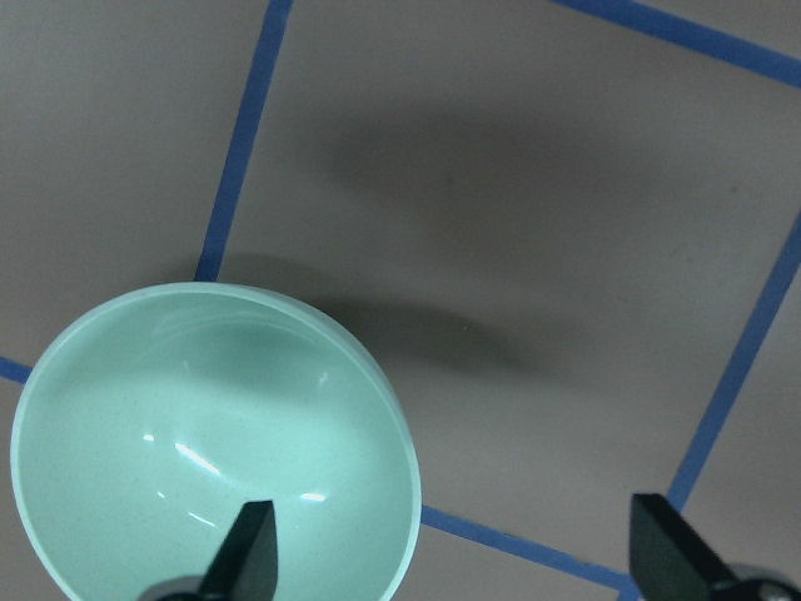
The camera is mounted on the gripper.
Ignoring left-right and up-down, how far ahead of the fingers along the approach axis is the green bowl at <214, 438>, in centimetres? Roughly is fine. -> About 10 centimeters.
Does the end effector have to travel left to line up with the green bowl at <214, 438>? -> yes
